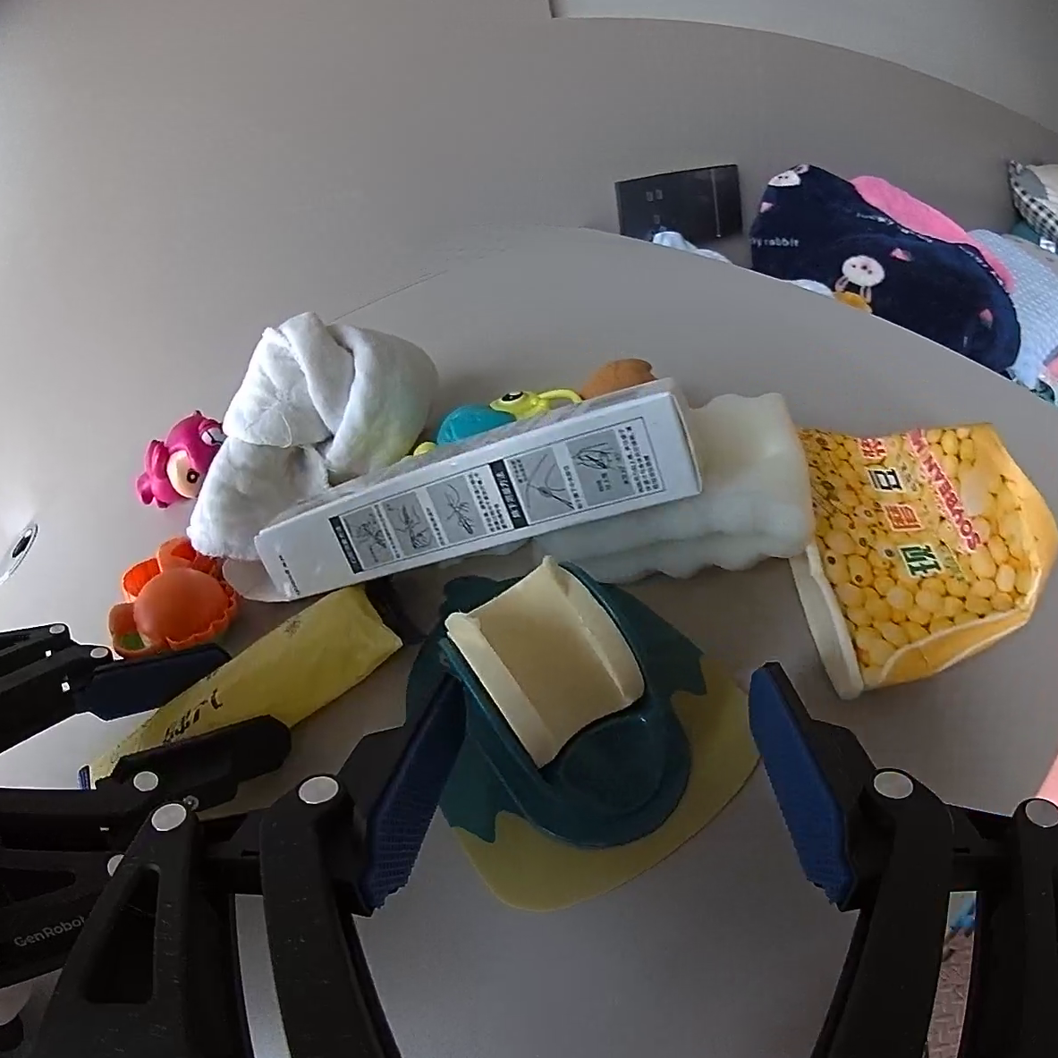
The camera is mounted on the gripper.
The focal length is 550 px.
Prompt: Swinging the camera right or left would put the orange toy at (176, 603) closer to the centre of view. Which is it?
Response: left

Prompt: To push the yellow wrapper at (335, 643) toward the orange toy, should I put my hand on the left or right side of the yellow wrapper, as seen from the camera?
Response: right

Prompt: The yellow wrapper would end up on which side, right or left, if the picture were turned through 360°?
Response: left

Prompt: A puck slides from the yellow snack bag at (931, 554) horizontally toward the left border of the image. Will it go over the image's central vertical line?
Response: yes

